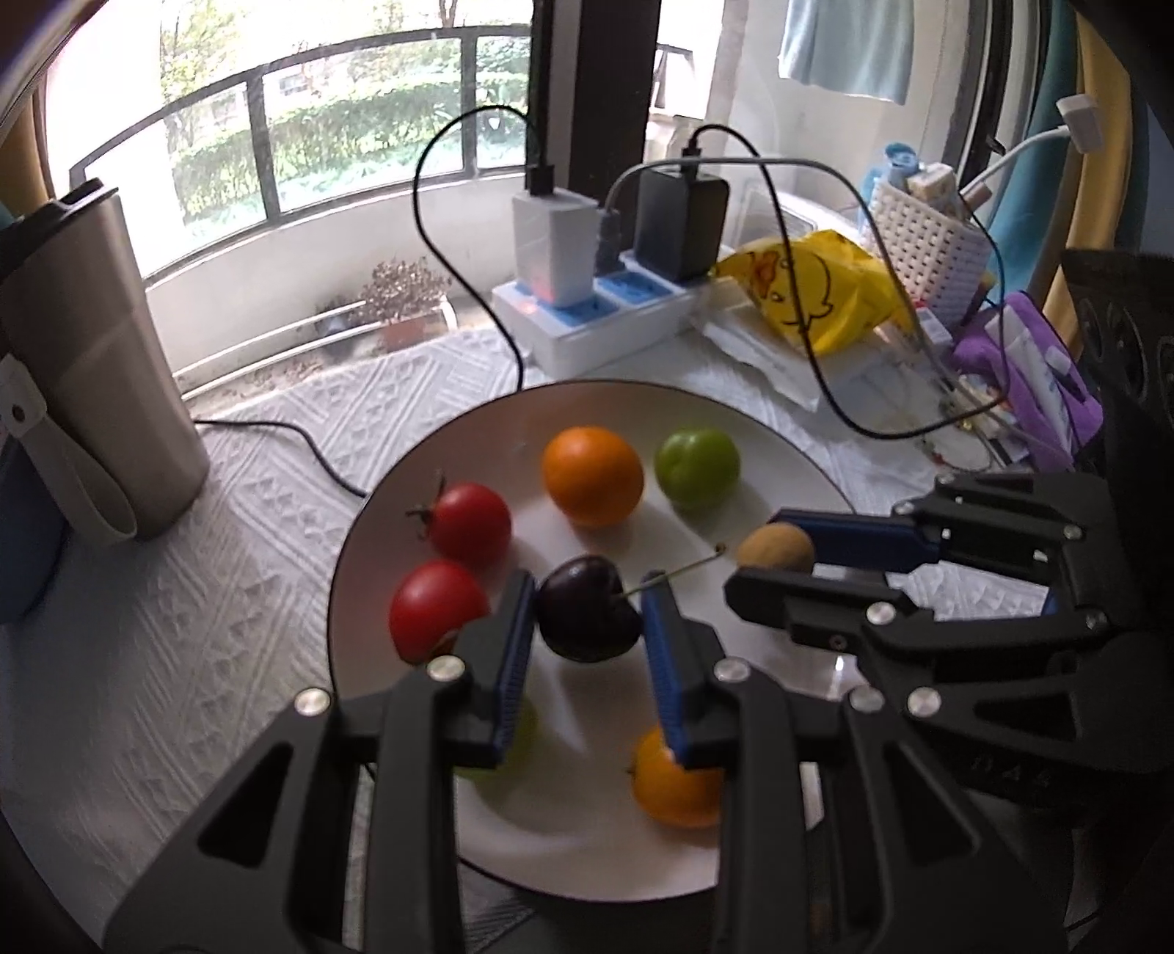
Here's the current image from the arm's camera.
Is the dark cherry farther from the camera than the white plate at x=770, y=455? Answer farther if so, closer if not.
Closer.
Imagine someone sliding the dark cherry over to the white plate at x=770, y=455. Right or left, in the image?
Right.
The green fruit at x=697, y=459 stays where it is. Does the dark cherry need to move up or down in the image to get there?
Up.
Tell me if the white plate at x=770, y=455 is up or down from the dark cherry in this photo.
Up.
